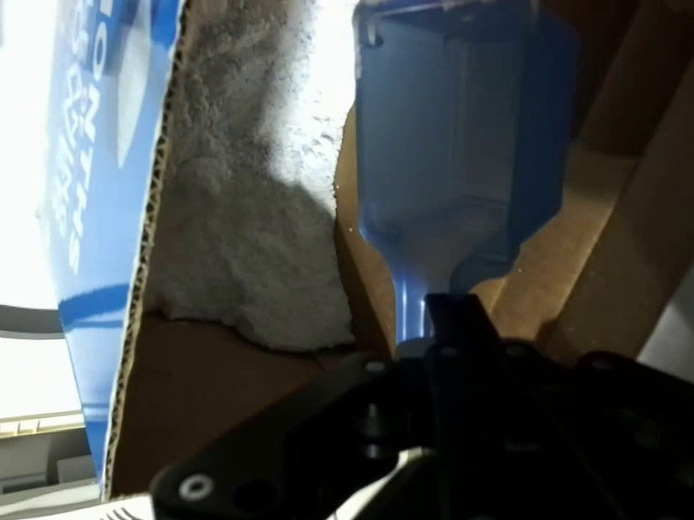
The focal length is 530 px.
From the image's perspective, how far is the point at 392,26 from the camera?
0.525ft

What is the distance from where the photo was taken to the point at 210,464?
0.090 metres

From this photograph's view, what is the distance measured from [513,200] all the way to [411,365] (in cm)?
6.2

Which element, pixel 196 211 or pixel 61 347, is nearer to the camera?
pixel 196 211

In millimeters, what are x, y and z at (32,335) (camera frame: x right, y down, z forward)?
(-223, 54, 382)

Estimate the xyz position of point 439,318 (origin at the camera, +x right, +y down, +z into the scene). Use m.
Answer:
(0.026, 0.016, 0.149)

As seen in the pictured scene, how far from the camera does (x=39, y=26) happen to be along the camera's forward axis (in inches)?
12.11

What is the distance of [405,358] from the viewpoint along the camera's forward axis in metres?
0.133

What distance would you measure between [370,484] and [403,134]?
10.0cm

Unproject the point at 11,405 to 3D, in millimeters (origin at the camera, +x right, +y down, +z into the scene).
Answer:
(-249, 108, 399)

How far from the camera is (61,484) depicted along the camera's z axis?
493 mm

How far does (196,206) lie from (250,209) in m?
0.033

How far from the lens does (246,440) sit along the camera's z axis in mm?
96

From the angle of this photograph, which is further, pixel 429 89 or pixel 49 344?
pixel 49 344

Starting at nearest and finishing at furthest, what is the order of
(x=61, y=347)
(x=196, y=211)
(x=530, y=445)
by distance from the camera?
(x=530, y=445) < (x=196, y=211) < (x=61, y=347)

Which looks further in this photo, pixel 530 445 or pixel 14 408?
pixel 14 408

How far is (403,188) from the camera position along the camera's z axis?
0.537 ft

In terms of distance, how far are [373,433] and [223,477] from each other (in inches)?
1.75

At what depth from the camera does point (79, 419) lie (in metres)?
0.446

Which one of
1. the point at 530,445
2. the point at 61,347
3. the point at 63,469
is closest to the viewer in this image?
the point at 530,445

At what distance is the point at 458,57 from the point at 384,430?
108mm

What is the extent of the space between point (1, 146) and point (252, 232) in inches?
6.22

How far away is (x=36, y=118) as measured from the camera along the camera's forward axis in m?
0.330
